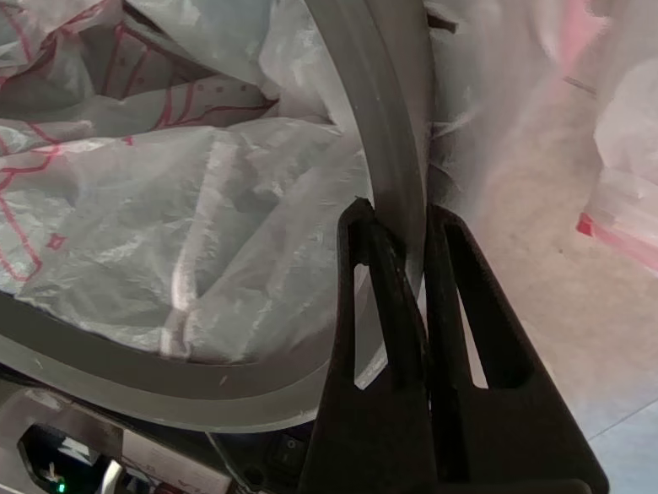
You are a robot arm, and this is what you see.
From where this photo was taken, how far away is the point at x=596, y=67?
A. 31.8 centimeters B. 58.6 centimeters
A

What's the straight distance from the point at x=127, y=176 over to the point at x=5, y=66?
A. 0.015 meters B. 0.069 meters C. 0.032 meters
B

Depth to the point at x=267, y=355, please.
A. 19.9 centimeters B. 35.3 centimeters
A

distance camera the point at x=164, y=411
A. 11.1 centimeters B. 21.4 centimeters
B

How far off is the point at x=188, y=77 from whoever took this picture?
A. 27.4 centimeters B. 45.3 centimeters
A

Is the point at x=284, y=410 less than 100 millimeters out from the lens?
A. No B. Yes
A

